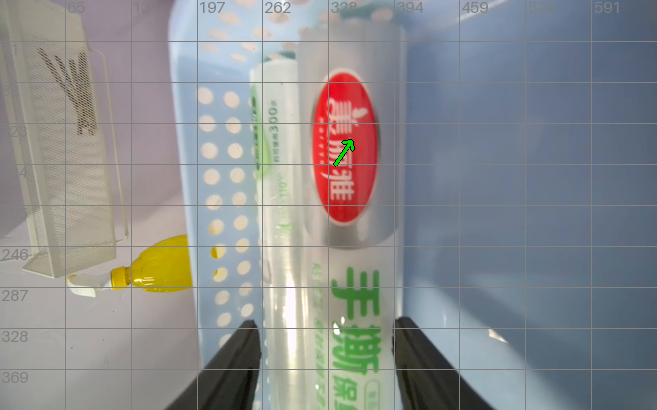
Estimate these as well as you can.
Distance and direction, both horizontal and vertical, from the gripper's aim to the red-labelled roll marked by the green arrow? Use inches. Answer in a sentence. The offset is 0.4 inches to the right and 2.7 inches up.
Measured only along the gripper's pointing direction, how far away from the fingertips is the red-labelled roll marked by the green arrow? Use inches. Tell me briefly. Around 1.0 inches forward.
